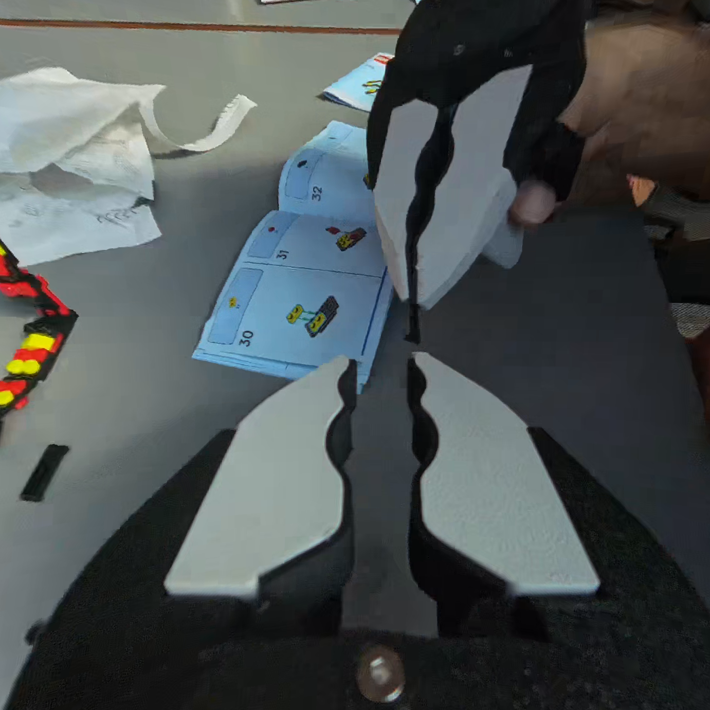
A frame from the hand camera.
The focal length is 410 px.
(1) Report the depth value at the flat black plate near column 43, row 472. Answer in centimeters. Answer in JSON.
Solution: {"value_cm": 20.9}
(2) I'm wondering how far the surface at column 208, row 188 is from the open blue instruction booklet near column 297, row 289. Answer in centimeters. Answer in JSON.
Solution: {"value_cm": 14.9}
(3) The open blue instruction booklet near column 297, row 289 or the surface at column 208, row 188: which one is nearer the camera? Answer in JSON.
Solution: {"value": "open blue instruction booklet near column 297, row 289"}
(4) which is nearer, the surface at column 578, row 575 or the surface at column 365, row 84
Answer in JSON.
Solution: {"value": "surface at column 578, row 575"}
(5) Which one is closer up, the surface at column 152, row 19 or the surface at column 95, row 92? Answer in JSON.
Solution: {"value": "surface at column 95, row 92"}
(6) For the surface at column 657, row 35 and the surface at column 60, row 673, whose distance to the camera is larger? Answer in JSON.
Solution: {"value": "surface at column 657, row 35"}
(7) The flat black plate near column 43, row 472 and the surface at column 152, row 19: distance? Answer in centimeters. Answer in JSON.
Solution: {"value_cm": 57.9}
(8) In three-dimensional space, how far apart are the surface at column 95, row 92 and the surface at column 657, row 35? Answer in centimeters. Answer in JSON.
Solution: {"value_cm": 37.2}
